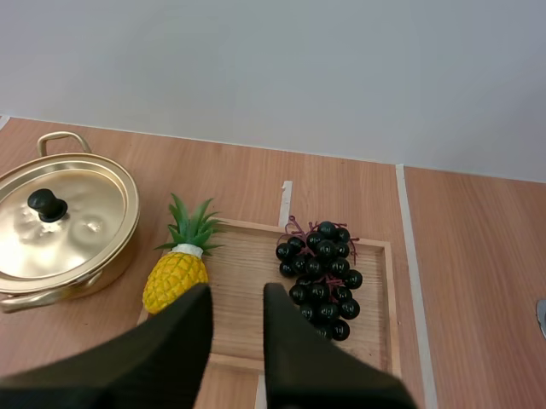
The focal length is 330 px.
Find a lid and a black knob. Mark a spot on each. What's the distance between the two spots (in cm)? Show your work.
Lid: pixel (69, 204), depth ≈ 33.8 cm
Black knob: pixel (49, 208), depth ≈ 31.7 cm
Offset in the image plane ≈ 0.7 cm
Depth offset = 33.8 - 31.7 = 2.1 cm
Distance = √(offset in the image plane² + depth offset²) = √(0.7² + 2.1²) = 2.2 cm
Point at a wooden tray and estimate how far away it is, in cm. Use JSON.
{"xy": [241, 266], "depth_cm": 38.3}
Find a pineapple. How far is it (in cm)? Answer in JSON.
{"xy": [179, 270], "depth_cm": 31.6}
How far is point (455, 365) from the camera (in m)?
0.341
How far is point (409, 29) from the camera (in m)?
0.336
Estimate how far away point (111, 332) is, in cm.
34.3
